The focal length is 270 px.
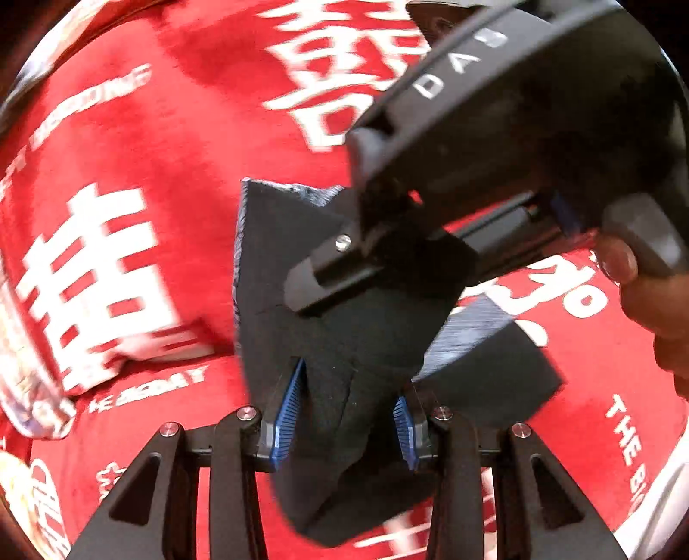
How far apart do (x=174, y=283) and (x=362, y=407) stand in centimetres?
26.2

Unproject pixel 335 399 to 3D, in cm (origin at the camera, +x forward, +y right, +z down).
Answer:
(10.2, -0.5, 4.2)

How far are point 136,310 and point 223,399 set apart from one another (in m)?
0.161

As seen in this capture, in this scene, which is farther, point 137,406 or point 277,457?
point 137,406

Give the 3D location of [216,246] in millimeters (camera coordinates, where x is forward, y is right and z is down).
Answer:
(262, -144, -54)

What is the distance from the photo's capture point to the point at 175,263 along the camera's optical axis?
0.813 ft

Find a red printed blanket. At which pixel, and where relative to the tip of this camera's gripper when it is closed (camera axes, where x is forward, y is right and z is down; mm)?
(180, 181), offset (84, -172, -152)

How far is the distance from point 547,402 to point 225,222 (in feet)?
1.291

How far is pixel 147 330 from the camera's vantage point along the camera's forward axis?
26.3 cm

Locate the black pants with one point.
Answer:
[344, 343]

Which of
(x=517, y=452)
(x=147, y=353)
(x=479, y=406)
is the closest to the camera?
(x=517, y=452)

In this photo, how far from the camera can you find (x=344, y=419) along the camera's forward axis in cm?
10.1

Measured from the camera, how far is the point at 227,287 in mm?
286

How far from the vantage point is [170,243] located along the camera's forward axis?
0.773ft

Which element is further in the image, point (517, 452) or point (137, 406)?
point (137, 406)

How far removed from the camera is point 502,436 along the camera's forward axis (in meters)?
0.063

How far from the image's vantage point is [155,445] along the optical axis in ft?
0.171

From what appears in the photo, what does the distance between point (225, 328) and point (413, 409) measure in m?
0.293

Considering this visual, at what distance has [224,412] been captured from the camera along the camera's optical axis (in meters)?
0.289
